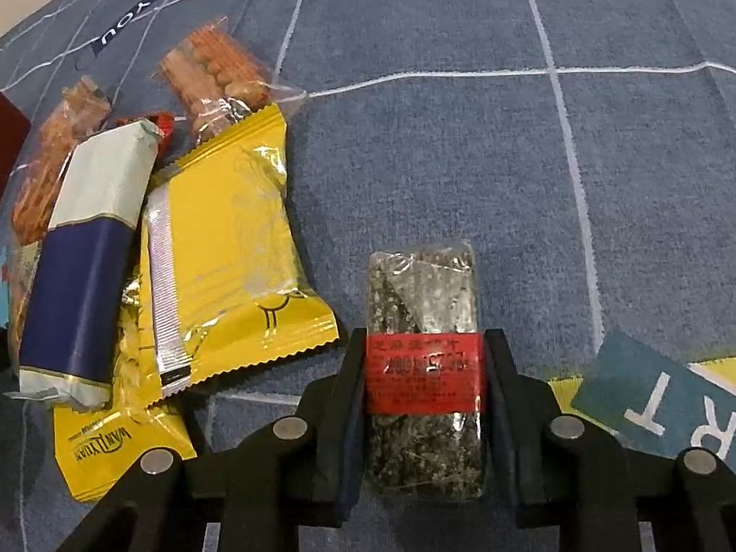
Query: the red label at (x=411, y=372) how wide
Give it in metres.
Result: approximately 0.018 metres
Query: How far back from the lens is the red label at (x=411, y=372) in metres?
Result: approximately 0.094 metres
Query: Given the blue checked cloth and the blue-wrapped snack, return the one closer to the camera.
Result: the blue-wrapped snack
